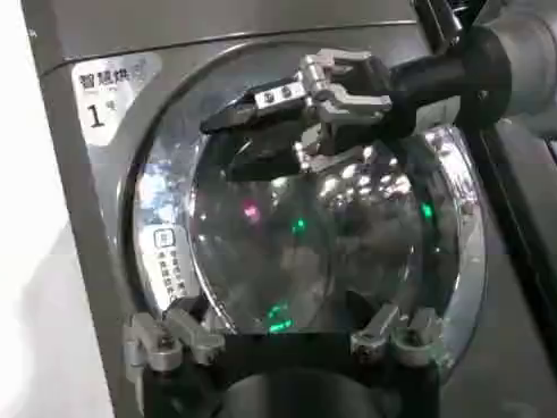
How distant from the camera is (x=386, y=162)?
569 millimetres

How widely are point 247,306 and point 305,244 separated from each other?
0.12 m

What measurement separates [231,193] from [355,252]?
0.653ft

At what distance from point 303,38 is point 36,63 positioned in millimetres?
411

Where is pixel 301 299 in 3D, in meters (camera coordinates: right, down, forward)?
(0.031, 0.126, 0.526)

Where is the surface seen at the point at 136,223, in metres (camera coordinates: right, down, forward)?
(-0.191, 0.019, 0.493)

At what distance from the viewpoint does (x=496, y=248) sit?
0.67 m

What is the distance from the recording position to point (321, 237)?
55.1cm

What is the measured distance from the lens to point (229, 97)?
0.55 meters

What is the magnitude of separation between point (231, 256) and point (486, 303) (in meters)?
0.43

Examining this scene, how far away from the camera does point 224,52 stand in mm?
563

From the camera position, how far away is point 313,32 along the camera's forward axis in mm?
629

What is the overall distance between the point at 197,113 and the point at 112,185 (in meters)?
0.16

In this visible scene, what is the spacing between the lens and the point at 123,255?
48.5cm

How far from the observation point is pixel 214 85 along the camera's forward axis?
543mm

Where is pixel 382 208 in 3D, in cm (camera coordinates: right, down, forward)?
(15.4, -0.1, 56.3)

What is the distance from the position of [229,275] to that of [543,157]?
603 millimetres

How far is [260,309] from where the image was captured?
0.51 meters
